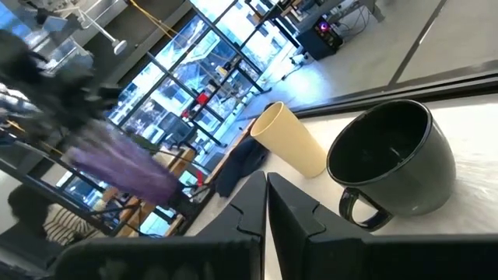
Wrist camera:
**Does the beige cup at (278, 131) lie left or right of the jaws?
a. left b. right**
b. right

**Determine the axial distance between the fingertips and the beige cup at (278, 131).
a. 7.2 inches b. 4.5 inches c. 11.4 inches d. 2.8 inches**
c. 11.4 inches

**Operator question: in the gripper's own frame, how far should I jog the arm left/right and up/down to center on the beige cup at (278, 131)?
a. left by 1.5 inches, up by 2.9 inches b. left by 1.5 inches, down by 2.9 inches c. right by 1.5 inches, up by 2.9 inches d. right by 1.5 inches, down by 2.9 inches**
d. right by 1.5 inches, down by 2.9 inches

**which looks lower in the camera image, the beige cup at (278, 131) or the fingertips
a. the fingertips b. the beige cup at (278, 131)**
a. the fingertips

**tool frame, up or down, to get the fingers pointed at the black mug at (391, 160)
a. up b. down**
b. down

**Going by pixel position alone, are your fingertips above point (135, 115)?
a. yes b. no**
b. no

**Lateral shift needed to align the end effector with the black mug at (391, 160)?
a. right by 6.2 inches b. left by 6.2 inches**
a. right by 6.2 inches

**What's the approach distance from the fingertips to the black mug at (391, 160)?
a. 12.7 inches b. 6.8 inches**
b. 6.8 inches

